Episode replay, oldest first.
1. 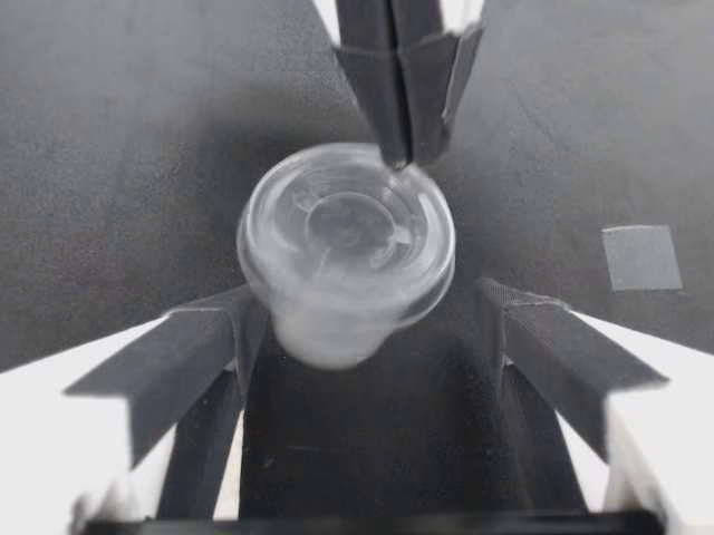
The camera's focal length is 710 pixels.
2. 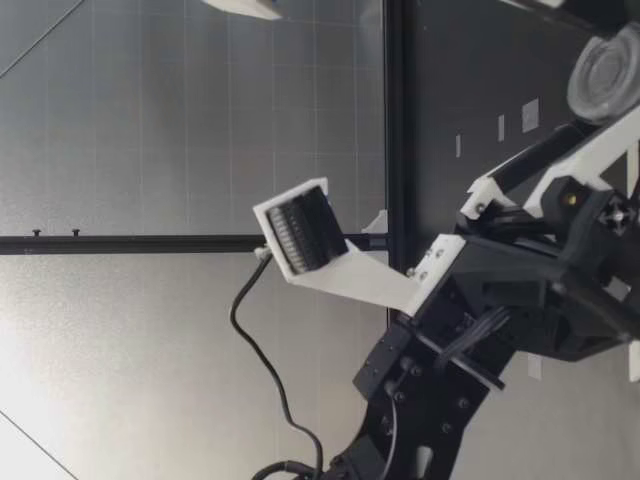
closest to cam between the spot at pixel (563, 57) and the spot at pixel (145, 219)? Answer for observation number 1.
the spot at pixel (145, 219)

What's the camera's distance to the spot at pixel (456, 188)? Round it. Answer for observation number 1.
19 cm

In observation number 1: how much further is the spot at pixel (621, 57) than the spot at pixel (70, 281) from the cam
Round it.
4 cm

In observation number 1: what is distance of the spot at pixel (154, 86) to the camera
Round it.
20 cm

